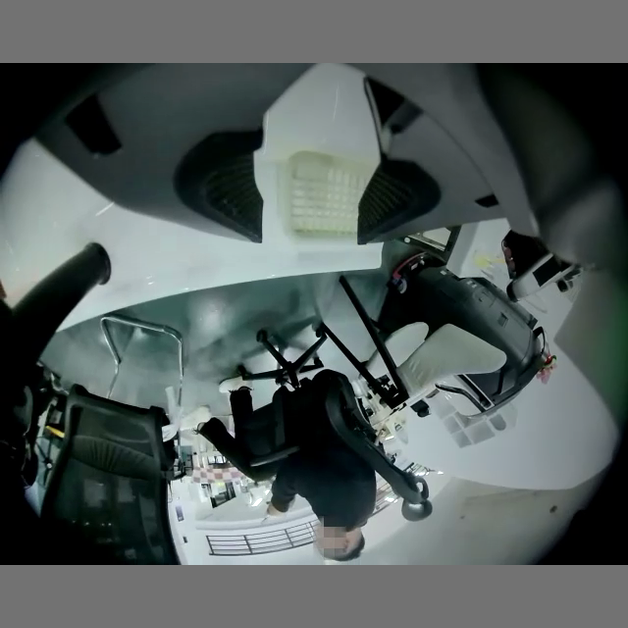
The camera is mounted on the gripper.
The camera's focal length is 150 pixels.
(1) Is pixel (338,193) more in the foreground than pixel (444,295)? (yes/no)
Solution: Yes.
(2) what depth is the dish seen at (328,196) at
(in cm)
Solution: It's roughly 13.4 cm from the lens.
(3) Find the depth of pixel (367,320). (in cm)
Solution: The depth is 62.1 cm.
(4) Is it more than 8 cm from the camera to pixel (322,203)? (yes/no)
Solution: Yes.
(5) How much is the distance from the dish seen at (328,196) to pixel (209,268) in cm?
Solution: Approximately 14.5 cm.
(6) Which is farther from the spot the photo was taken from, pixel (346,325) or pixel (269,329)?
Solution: My answer is pixel (346,325).
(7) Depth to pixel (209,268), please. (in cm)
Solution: Around 12.9 cm.
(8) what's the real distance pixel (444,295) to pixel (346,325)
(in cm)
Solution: Roughly 67.9 cm.
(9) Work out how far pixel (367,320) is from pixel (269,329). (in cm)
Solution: approx 54.9 cm
